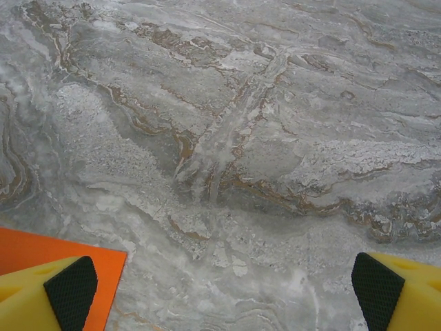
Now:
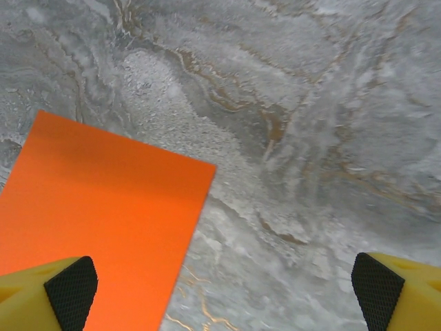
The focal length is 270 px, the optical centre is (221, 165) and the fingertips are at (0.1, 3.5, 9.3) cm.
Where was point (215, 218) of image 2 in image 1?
[131, 222]
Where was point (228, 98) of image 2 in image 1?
[149, 124]
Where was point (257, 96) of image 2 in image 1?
[172, 123]
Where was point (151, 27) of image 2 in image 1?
[87, 66]
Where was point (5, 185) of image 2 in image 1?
out of view
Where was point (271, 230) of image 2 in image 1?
[179, 229]
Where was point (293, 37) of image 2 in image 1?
[203, 82]
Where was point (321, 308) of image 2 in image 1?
[219, 292]
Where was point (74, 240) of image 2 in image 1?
out of view
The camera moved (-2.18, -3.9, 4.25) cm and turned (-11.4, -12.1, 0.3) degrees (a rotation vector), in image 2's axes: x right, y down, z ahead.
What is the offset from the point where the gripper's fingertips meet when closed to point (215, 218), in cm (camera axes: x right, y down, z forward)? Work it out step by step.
Same point in image 1: (131, 222)
Lens distortion: small
Without the rotation = (131, 222) rotated by (11.4, 12.1, -0.3) degrees = (193, 166)
Shift in y = 166 - 218 = -52 px
Pixels from centre = 166 - 165 = 1 px
Depth = (focal length · move down - pixels from centre · move ahead) / shift = (270 · (-3.9) - 1 · 4.25) / (-52) = (-1053 - 4.25) / (-52) = -1057.25 / (-52) = 20.3 cm
Right of the camera = (x - centre x) · depth / focal length = (215 - 221) · 20.3 / 270 = -0.5 cm
Down from the camera = (y - centre y) · depth / focal length = (218 - 165) · 20.3 / 270 = 4.0 cm
From the fingertips = (right, down, depth) - fingertips = (-0.5, 4.0, 20.3) - (0.1, 3.5, 9.3) = (-0.6, 0.5, 11.0) cm
If I closed now, would that point be between the fingertips? no
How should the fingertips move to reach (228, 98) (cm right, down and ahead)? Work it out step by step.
Same point in image 1: (149, 124)
Lens distortion: small
Without the rotation = (149, 124) rotated by (11.4, 12.1, -0.3) degrees = (205, 69)
Shift in y = 69 - 98 = -29 px
Pixels from centre = 69 - 165 = -96 px
Depth = (focal length · move down - pixels from centre · move ahead) / shift = (270 · (-3.9) - (-96) · 4.25) / (-29) = (-1053 - (-408)) / (-29) = -645 / (-29) = 22.2 cm
Right of the camera = (x - centre x) · depth / focal length = (228 - 221) · 22.2 / 270 = 0.6 cm
Down from the camera = (y - centre y) · depth / focal length = (98 - 165) · 22.2 / 270 = -5.5 cm
From the fingertips = (right, down, depth) - fingertips = (0.6, -5.5, 22.2) - (0.1, 3.5, 9.3) = (0.5, -9.0, 12.9) cm
If I closed now, would that point be between the fingertips? no
